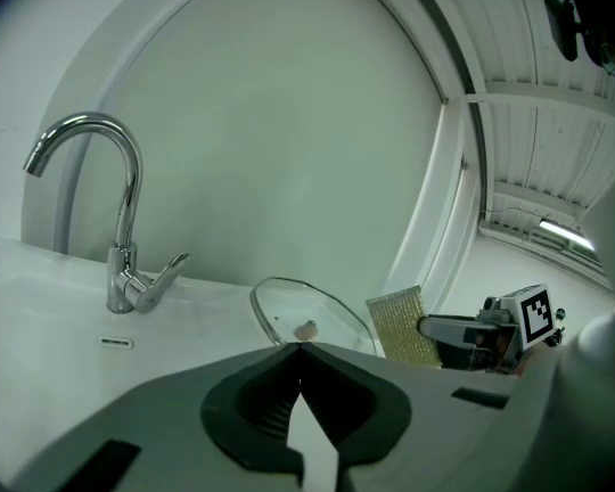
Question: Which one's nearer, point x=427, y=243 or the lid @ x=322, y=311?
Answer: The lid @ x=322, y=311

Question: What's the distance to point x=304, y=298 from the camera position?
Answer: 19.3 inches

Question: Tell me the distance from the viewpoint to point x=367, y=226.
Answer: 32.6 inches

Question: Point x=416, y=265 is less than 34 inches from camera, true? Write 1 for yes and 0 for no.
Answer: 0

